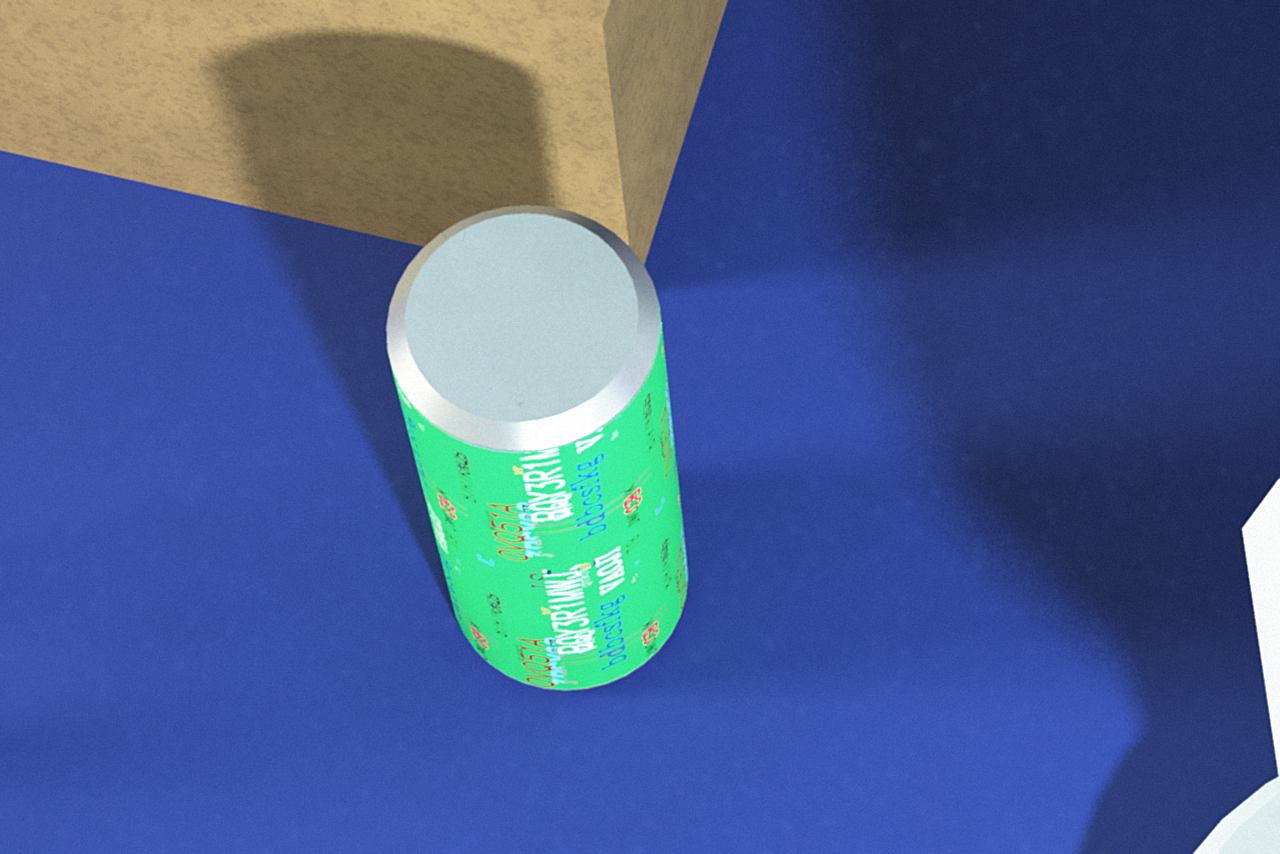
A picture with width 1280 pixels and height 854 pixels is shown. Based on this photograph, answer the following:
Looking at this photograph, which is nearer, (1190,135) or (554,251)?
(554,251)

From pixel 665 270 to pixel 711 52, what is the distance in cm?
6.0

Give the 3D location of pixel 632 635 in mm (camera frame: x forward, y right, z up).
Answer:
(803, -2, -45)

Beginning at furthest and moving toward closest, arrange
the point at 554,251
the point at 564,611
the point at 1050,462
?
the point at 1050,462
the point at 564,611
the point at 554,251

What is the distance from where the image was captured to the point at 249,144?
851 mm

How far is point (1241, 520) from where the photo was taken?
832 millimetres

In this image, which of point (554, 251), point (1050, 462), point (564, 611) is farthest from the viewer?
point (1050, 462)

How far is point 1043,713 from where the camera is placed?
32.10 inches

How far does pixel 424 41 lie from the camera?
784 millimetres

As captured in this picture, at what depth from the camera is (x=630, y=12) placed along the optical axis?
0.782 metres

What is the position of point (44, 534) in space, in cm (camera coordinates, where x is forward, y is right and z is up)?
(84.7, -13.6, -2.4)

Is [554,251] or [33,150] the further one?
[33,150]

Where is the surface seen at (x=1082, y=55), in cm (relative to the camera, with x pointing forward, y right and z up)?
(88.6, 10.5, 8.9)

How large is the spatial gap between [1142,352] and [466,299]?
0.202 meters

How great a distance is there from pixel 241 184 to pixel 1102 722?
0.236 m

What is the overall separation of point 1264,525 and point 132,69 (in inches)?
12.34

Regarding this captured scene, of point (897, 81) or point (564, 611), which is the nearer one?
point (564, 611)

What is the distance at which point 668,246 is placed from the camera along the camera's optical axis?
34.24 inches

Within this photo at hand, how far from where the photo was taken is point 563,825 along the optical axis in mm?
810

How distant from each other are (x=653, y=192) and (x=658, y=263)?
19 millimetres

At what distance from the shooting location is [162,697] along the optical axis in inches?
32.60

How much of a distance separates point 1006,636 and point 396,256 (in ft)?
0.559

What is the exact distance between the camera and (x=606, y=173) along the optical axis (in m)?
0.814
